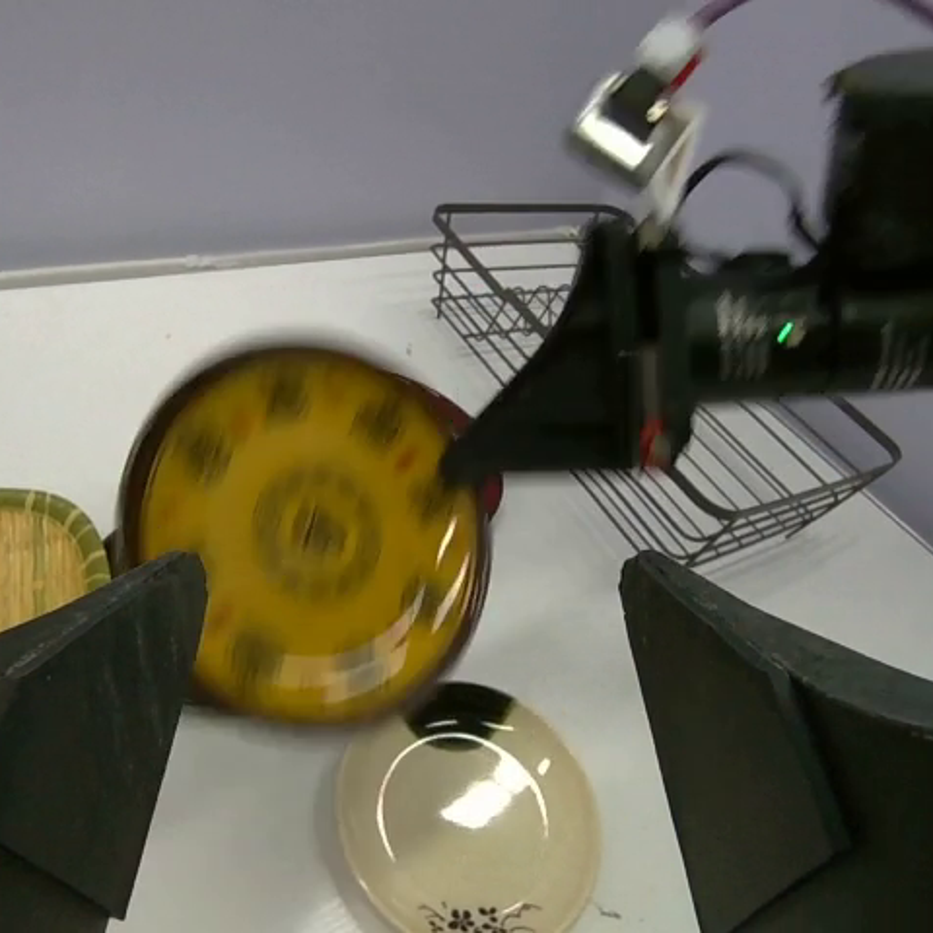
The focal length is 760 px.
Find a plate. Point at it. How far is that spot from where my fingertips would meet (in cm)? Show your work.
Where the fingertips would meet: at (413, 560), depth ≈ 14.9 cm
Plate: at (469, 830), depth ≈ 42.0 cm
Forward = object depth - fingertip depth = 42.0 - 14.9 = 27.1 cm
Right of the fingertips ≈ 2.1 cm
Down from the fingertips ≈ 17.9 cm
Distance = √(forward² + right² + down²) = √(27.1² + 2.1² + 17.9²) = 32.5 cm
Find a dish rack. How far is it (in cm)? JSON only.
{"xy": [759, 475], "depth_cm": 74.3}
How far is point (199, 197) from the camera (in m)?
0.714
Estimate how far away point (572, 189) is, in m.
0.998
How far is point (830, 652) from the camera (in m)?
0.092
